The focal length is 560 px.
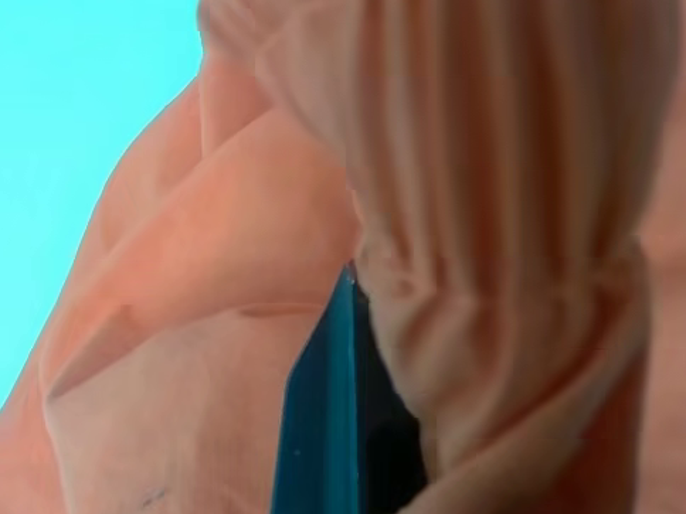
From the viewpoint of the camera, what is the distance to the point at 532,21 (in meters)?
0.07

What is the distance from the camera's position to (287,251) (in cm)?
11.2

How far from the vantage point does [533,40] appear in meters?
0.08

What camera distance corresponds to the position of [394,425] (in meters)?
0.07

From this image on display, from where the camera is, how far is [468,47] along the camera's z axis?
74 mm

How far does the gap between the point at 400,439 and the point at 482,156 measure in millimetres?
38

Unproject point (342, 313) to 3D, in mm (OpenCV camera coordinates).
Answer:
(0, 7, 74)

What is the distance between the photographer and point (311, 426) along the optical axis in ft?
0.22

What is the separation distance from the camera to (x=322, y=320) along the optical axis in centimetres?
7.7

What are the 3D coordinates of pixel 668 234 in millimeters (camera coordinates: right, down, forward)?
(78, -5, 133)

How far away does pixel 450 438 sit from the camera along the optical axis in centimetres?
6.9

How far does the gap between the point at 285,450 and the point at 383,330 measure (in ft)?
0.06

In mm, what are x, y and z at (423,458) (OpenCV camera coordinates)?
(10, 24, 69)

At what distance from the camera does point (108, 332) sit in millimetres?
124

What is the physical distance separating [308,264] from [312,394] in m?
0.04
